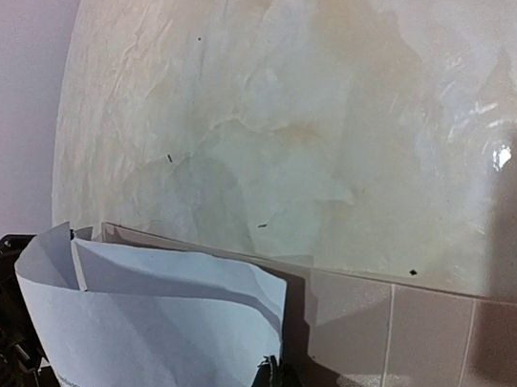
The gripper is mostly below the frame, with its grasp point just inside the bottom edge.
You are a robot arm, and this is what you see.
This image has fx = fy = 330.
From the hand camera, give the paper seen at x=157, y=349's vertical offset from the gripper centerline. Use millimetres.

up by 1 mm

Side of the paper seen at x=157, y=349 with respect to the end effector: left or right?
[A] left
[B] right

A

